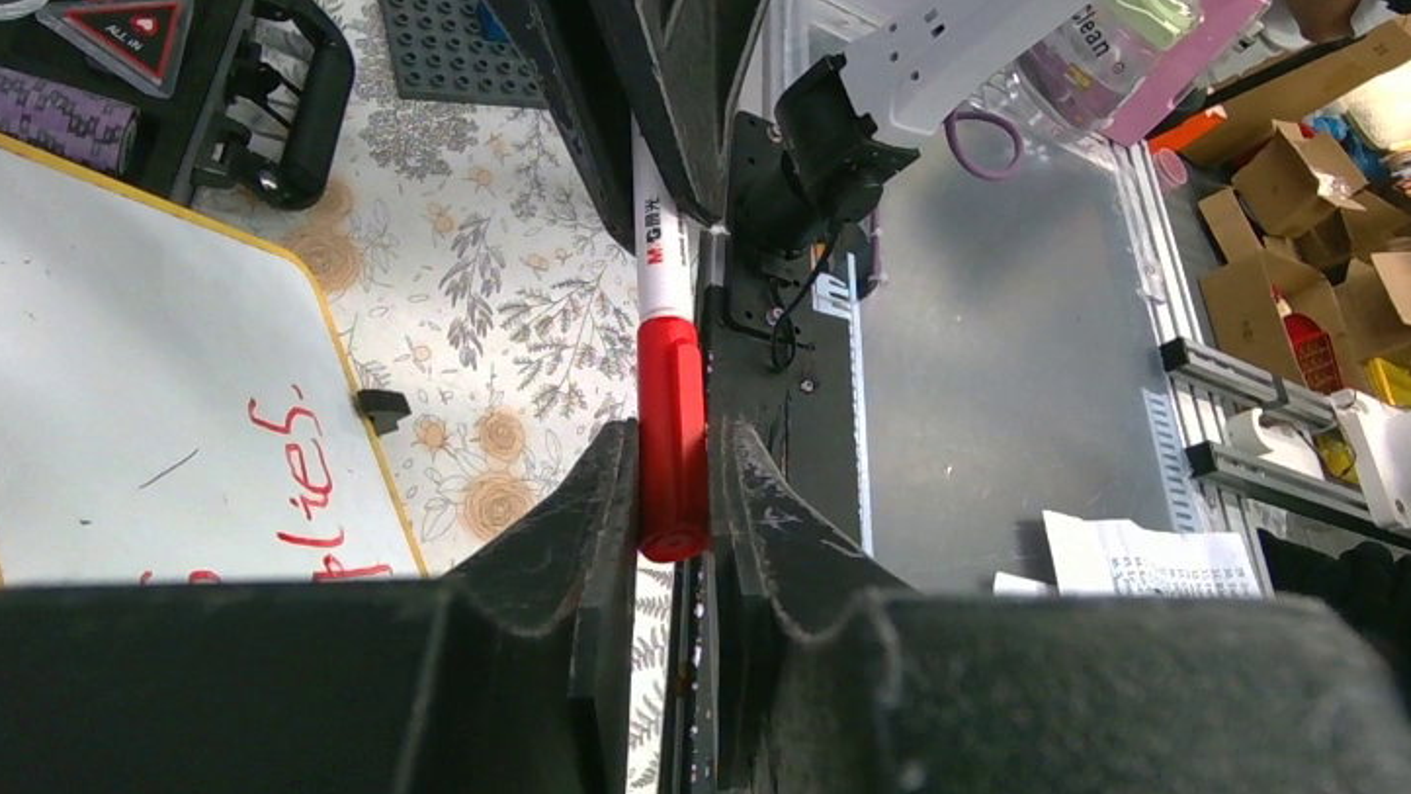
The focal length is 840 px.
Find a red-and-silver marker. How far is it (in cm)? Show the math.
Position in the image: (671, 360)
Edges: (669, 196), (675, 559)
Apparent span = √((675 - 669)² + (559 - 196)²) = 363 px
Real span ≈ 6.8 cm
Depth = focal length · real span / apparent span = 840 · 6.8 / 363 = 15.7 cm
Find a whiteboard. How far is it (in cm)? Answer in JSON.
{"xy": [159, 448], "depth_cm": 27.9}
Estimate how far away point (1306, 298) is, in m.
2.65
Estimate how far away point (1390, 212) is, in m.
2.80
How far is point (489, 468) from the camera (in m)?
0.47
